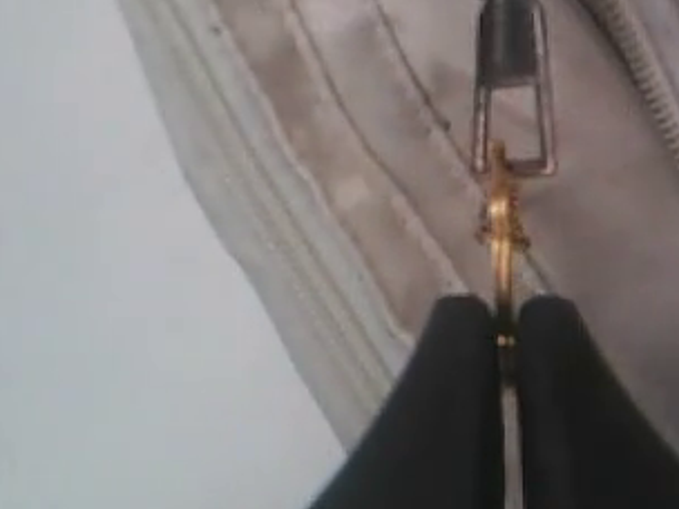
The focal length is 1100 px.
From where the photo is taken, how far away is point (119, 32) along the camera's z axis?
290 mm

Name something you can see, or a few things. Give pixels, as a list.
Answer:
- gold clasp (503, 224)

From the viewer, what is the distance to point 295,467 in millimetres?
297

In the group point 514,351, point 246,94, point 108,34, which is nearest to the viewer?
point 514,351

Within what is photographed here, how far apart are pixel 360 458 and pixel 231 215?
0.09m

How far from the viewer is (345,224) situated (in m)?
0.17

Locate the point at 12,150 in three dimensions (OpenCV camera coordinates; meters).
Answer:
(-0.084, -0.028, 0.299)

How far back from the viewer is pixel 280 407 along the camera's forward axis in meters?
0.29

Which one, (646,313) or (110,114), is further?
(110,114)

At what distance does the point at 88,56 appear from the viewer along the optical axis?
292 millimetres

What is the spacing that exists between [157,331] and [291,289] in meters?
0.14

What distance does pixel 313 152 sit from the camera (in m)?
0.17

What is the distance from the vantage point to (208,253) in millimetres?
293

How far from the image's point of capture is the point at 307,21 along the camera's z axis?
0.17 m

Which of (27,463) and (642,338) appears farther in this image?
(27,463)

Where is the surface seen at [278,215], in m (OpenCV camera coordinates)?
(-0.009, -0.006, 0.167)

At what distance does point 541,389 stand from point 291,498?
20.6cm

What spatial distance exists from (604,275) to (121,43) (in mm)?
160
